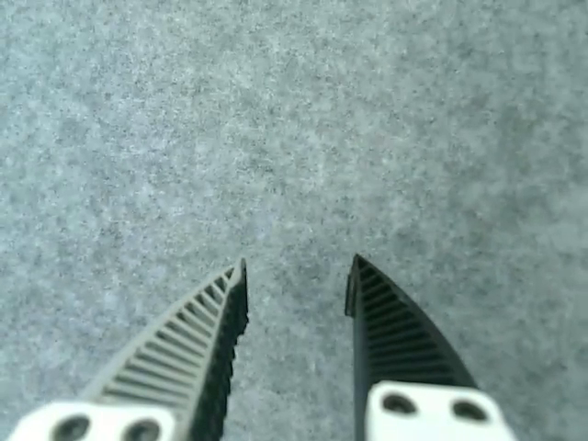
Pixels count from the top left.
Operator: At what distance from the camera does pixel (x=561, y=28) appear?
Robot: Roughly 16.4 cm.
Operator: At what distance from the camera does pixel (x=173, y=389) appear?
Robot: Roughly 8.3 cm.
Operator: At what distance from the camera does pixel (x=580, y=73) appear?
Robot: Roughly 16.3 cm.
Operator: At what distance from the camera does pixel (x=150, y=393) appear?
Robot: Roughly 8.2 cm.
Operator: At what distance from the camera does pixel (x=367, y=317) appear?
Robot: Roughly 10.6 cm.
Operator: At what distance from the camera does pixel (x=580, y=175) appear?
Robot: Roughly 16.1 cm.
